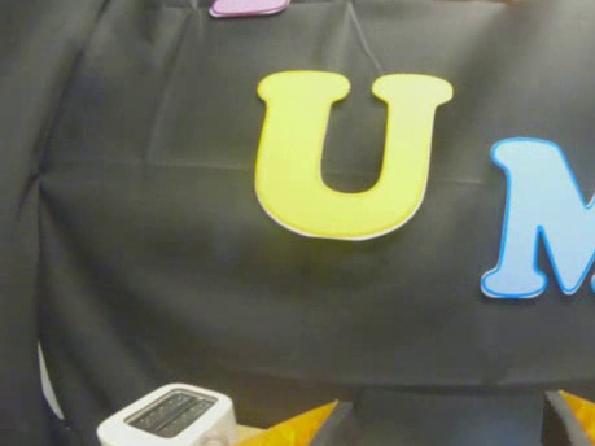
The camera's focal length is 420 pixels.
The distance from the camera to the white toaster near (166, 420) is 50.6 centimetres.
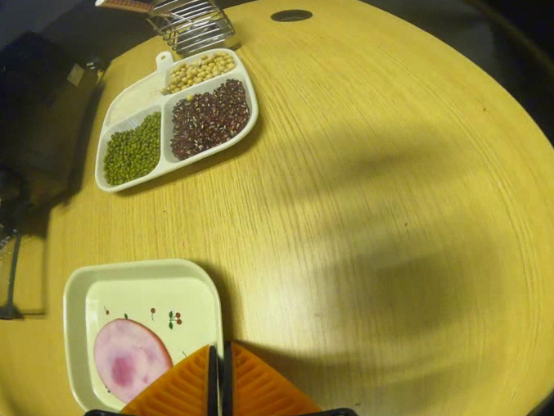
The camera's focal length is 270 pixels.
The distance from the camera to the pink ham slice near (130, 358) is 13.2 centimetres.
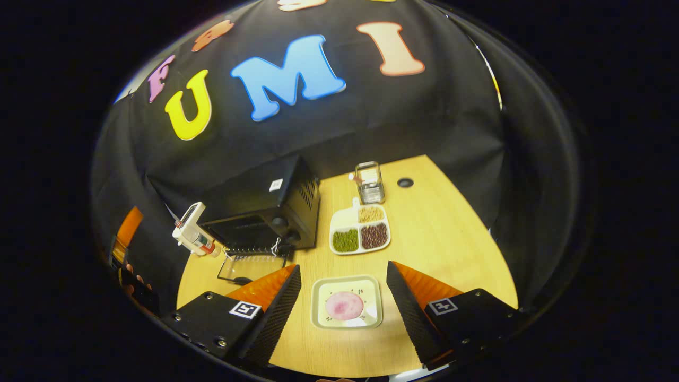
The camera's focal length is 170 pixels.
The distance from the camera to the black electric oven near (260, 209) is 33.2 centimetres.
